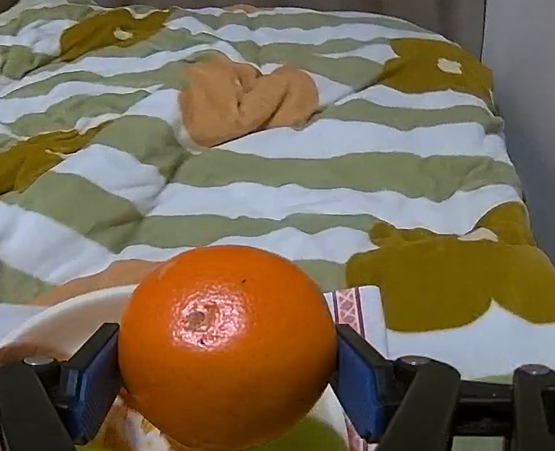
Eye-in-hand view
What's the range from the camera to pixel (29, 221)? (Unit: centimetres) 59.3
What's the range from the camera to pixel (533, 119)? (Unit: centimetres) 95.3
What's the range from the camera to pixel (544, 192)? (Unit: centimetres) 92.5
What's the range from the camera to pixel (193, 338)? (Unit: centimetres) 11.3
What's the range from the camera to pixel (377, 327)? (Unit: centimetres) 33.4
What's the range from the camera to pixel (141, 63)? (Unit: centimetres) 96.3
